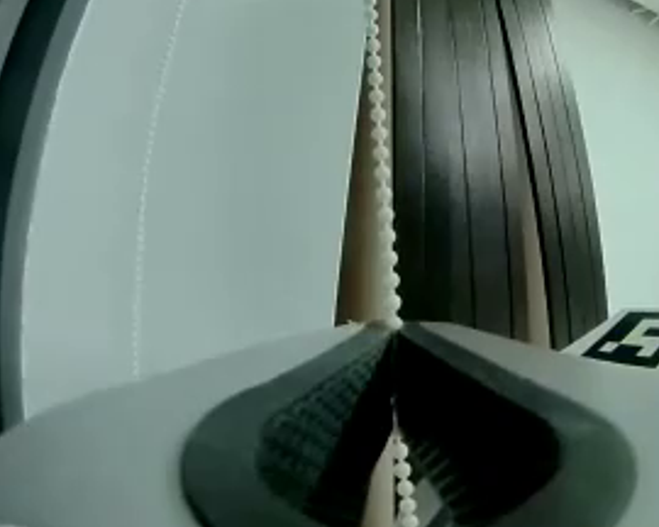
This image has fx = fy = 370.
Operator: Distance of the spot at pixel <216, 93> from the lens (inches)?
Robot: 10.5 inches
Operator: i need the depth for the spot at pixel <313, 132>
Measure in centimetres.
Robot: 28.3 centimetres
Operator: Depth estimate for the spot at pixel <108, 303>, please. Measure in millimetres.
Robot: 275 millimetres
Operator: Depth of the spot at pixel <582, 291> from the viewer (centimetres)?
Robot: 53.0 centimetres
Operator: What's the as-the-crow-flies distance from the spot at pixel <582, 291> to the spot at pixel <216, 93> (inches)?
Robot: 23.4 inches
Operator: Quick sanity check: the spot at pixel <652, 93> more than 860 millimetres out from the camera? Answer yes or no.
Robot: Yes
